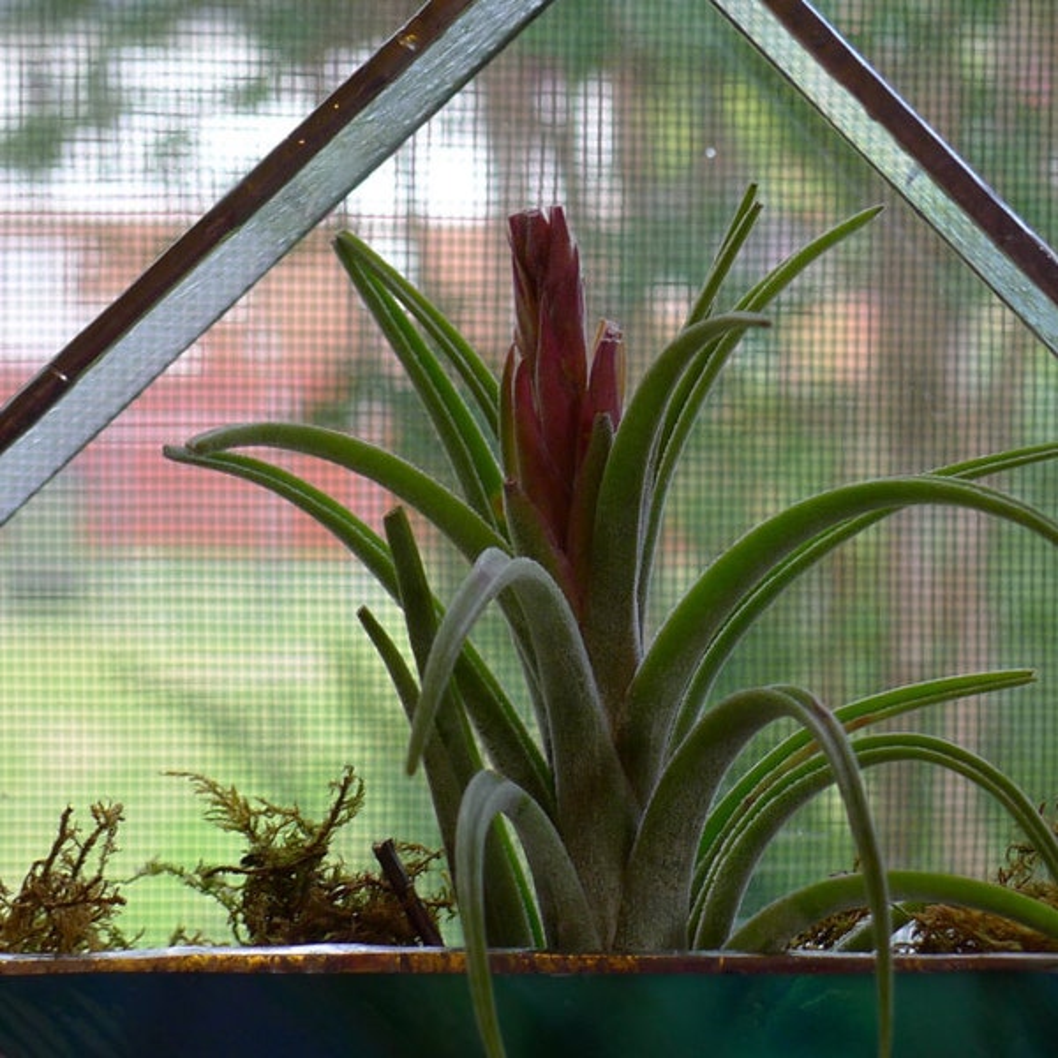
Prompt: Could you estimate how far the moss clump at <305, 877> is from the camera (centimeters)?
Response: roughly 33.1cm

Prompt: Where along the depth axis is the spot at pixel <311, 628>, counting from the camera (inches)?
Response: roughly 16.1in

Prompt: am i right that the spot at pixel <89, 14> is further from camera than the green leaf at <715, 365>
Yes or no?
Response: yes

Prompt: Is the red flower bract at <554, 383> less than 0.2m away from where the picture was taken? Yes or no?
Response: no

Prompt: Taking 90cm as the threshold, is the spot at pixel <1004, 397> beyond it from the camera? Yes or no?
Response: no

